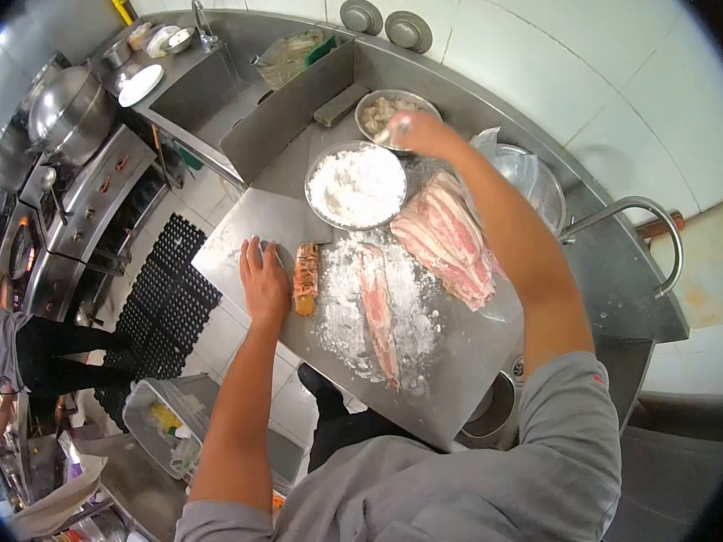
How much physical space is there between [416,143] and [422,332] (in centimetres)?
31.1

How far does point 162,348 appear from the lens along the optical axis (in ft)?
3.999

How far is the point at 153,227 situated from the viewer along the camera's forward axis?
1.357 metres

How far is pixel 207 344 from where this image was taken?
1.237 meters

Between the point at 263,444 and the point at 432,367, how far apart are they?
1.021 feet

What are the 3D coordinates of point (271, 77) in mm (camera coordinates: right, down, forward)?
(-197, -438, 492)

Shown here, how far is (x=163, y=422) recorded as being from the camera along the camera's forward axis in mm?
835

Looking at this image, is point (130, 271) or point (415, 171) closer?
point (415, 171)

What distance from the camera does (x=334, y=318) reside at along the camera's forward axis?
47.2 centimetres

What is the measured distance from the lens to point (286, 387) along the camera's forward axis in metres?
1.225

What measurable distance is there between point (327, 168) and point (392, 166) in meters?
0.112

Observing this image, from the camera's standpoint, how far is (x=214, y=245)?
19.24 inches

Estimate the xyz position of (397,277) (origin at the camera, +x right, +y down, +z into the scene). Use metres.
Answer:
(0.064, 0.011, 0.491)

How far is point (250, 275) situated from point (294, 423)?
102.6 centimetres

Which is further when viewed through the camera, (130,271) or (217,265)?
(130,271)

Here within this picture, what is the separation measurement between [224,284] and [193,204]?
125.5 centimetres

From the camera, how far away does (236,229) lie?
0.498 meters

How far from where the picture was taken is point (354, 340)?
0.467m

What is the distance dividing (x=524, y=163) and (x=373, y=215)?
0.322m

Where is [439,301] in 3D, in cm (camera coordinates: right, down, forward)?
(14.1, 5.5, 48.8)
